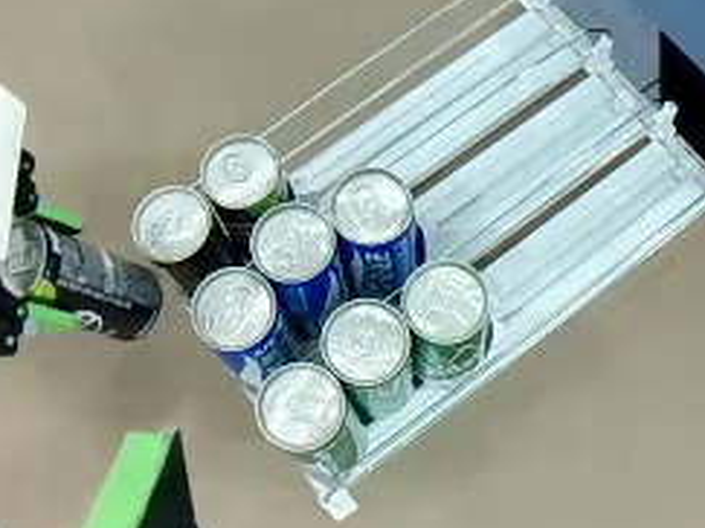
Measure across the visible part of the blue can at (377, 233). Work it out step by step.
Actual size ≈ 4.5 cm
Edges: (343, 241), (417, 225)
Size in the image = √((417 − 343)² + (241 − 225)²) = 76 px
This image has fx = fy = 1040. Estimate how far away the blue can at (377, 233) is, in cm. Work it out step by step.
Depth = focal length × actual size ÷ size in the image = 1040 × 4.5 ÷ 76 = 61.6 cm
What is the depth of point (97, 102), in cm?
82.0
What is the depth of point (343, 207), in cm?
63.1
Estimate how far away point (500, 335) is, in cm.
73.5
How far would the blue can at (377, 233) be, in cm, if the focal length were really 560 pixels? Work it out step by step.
Depth = focal length × actual size ÷ size in the image = 560 × 4.5 ÷ 76 = 33.2 cm
